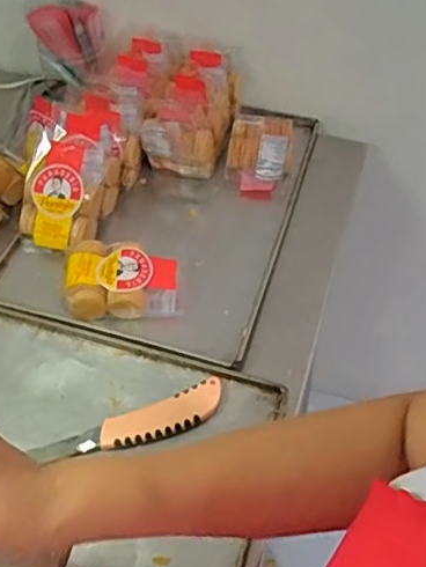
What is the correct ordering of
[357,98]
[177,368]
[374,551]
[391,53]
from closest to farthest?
[374,551] → [177,368] → [391,53] → [357,98]

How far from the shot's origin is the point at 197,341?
2.392 ft

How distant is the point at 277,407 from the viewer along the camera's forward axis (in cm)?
65.8

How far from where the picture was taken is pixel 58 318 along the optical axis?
719 millimetres

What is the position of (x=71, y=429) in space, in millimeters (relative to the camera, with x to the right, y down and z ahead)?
(-143, 146, 671)

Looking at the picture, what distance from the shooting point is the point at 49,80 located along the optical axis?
0.954 meters

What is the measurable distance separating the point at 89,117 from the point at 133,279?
8.84 inches

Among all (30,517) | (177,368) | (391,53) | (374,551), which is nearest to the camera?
(374,551)

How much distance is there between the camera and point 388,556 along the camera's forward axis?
27.3 cm

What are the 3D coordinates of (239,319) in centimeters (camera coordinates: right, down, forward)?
(2.9, 4.0, 72.6)

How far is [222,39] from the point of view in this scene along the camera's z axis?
0.868 metres

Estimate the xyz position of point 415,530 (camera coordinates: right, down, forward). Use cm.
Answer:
(8.2, 9.9, 26.9)

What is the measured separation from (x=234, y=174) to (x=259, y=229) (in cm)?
9.2

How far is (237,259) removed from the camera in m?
0.817

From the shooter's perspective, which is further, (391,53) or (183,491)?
(391,53)

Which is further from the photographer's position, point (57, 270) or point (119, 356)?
point (57, 270)

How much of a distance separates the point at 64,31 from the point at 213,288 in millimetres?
405

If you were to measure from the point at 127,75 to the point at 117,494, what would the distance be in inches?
23.78

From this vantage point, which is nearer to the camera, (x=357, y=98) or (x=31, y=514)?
(x=31, y=514)

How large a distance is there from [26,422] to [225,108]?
1.528 ft

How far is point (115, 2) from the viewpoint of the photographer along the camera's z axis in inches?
35.67

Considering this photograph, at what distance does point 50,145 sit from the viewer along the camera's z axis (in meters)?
0.760

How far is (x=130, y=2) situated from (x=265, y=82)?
0.226 meters
